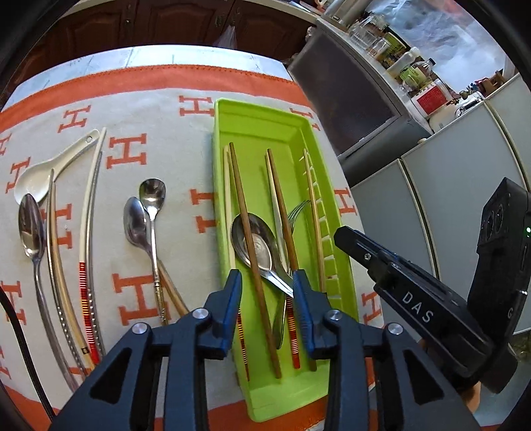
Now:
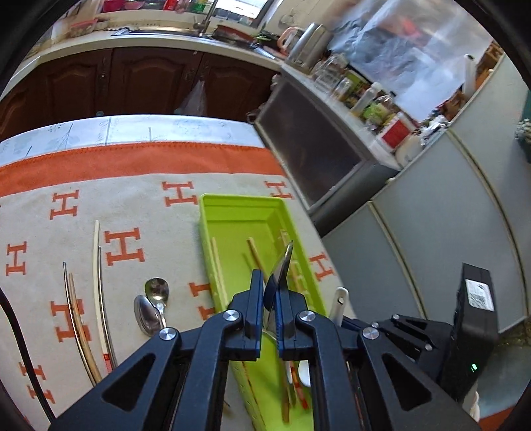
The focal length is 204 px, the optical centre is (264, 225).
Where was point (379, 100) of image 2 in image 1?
[417, 65]
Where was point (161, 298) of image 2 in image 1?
[155, 200]
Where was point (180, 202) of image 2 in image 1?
[195, 113]
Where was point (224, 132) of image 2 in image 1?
[251, 63]
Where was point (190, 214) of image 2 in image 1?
[204, 124]
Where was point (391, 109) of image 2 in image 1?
[429, 77]
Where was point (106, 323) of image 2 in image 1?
[90, 229]
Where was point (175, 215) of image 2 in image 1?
[187, 124]
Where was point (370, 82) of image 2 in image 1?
[409, 47]
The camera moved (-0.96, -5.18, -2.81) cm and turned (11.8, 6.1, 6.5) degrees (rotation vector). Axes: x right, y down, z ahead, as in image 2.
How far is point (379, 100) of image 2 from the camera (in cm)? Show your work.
In image 1: (417, 65)
Lens distortion: too large to triangulate
Depth ≈ 61.0 cm
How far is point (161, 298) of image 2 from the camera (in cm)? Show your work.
In image 1: (155, 200)
Lens distortion: too large to triangulate
Depth ≈ 18.1 cm
